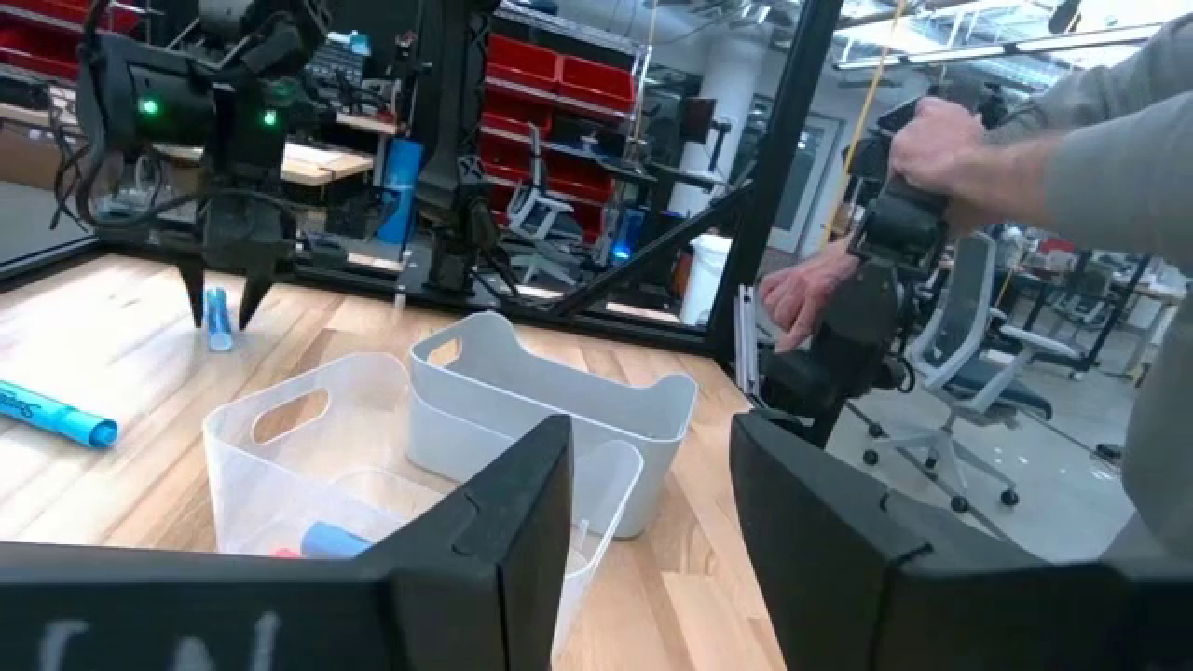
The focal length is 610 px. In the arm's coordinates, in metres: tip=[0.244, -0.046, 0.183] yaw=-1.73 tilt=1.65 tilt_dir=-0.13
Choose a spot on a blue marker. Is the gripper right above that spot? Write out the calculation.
Blue marker: at (64, 425)
Where the gripper would land: below the picture
Offset right in the picture ≈ -0.298 m
Offset up in the picture ≈ 0.230 m
Picture right, in the arm's axes = (cos(yaw), sin(yaw)) = (cos(-1.73), sin(-1.73)) = (-0.159, -0.987)
Picture up, in the arm's axes = (-sin(yaw), cos(yaw)) = (0.987, -0.159)
Move = offset right × picture right + offset up × picture up = -0.298 × (-0.159, -0.987) + 0.230 × (0.987, -0.159) = (0.274, 0.258) m
New position = tip + move = (0.244, -0.046) + (0.274, 0.258) = (0.518, 0.212) m
Distance to move = √(0.274² + 0.258²) = 0.376 m
Lined up (within 0.02 m)? 0.376 ≥ 0.02, so no
